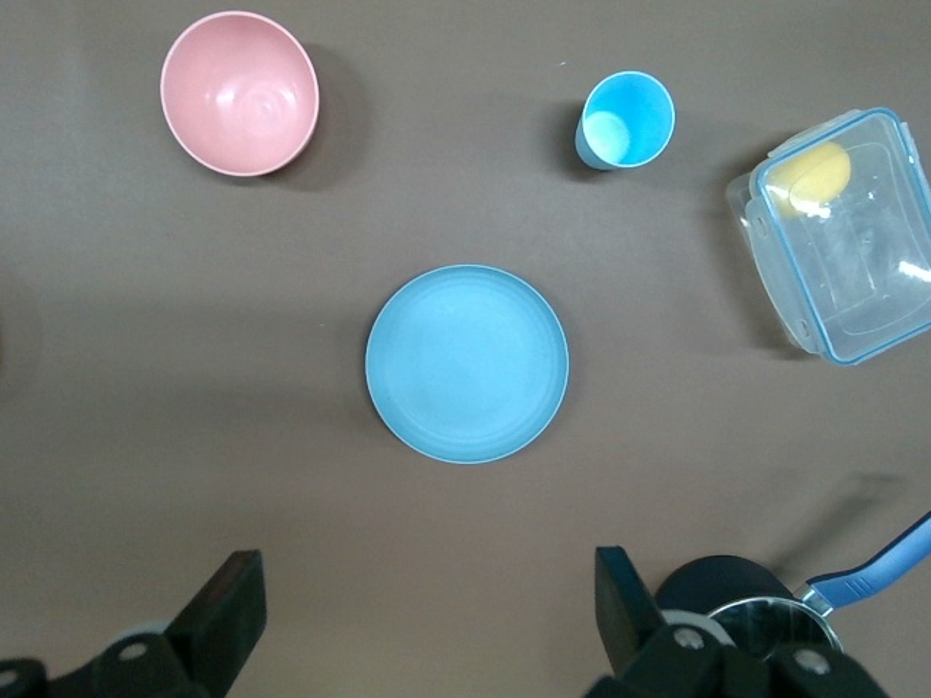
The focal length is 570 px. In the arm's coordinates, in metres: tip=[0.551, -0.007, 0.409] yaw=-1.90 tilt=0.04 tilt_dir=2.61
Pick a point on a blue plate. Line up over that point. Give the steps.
Blue plate: at (466, 364)
Spot straight below the gripper: (457, 349)
Gap right in the picture ≈ 0.009 m
Gap up in the picture ≈ -0.015 m
Picture right, in the arm's axes = (cos(yaw), sin(yaw)) = (cos(-1.90), sin(-1.90)) = (-0.323, -0.946)
Picture up, in the arm's axes = (-sin(yaw), cos(yaw)) = (0.946, -0.323)
Move = gap right × picture right + gap up × picture up = 0.009 × (-0.323, -0.946) + (-0.015) × (0.946, -0.323) = (-0.017, -0.004) m
Target = tip + move = (0.551, -0.007) + (-0.017, -0.004) = (0.534, -0.011) m
Length of the move = √((-0.017)² + (-0.004)²) = 0.017 m
Already lined up (within 0.02 m)? 0.017 < 0.02, so yes
